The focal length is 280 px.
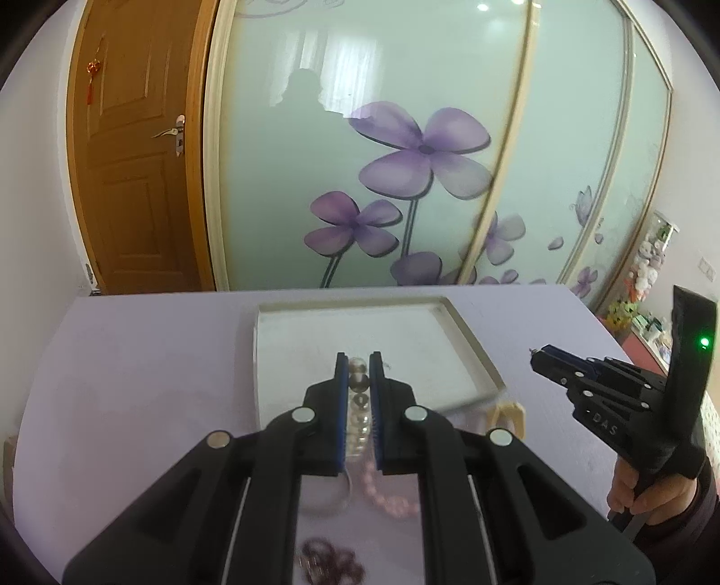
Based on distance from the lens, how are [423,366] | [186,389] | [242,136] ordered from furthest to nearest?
[242,136]
[423,366]
[186,389]

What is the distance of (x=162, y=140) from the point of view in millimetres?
811

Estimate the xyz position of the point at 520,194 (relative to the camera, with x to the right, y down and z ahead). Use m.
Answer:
(0.595, -0.365, 0.847)

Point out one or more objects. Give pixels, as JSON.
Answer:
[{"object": "pink beaded bracelet", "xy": [392, 500]}, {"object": "dark red beaded bracelet", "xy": [331, 563]}, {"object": "wooden door", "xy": [135, 157]}, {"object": "flowered glass wardrobe", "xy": [405, 157]}]

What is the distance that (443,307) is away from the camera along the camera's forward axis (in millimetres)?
443

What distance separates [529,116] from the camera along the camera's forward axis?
0.638 m

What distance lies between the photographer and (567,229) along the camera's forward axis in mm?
1043

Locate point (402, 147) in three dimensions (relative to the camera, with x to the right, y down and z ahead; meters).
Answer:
(0.112, -0.379, 0.643)

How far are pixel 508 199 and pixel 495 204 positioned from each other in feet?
0.347

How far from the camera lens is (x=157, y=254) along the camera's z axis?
113.7cm

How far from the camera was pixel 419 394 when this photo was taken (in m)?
0.320

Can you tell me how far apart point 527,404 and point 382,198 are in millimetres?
612

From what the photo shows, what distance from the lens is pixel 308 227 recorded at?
0.731 meters

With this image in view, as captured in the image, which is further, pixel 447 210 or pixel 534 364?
pixel 447 210

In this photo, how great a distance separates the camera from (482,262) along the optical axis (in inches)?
40.46

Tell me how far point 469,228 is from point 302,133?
604 mm

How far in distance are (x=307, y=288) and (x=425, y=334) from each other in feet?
1.742

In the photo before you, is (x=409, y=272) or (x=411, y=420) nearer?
(x=411, y=420)
